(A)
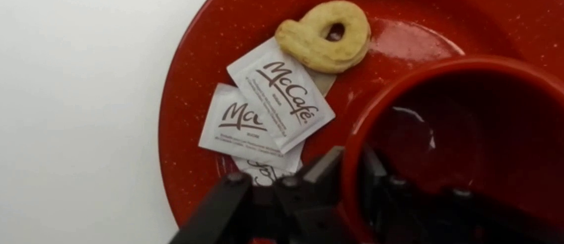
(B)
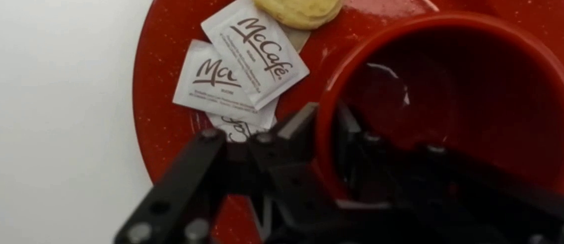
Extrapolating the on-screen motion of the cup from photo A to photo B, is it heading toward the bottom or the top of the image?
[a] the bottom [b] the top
[b] the top
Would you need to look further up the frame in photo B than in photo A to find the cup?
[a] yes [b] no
[a] yes
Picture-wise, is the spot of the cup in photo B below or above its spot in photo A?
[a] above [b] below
[a] above
